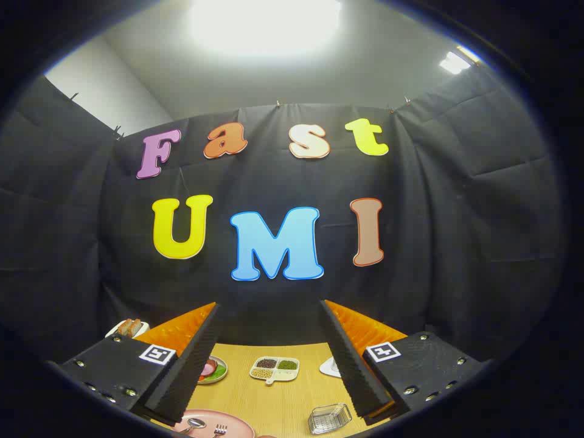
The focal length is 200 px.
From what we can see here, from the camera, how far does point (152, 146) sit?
20.30 inches

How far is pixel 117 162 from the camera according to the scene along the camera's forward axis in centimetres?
48.1

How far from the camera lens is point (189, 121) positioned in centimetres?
52.3

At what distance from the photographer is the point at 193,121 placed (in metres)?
0.527
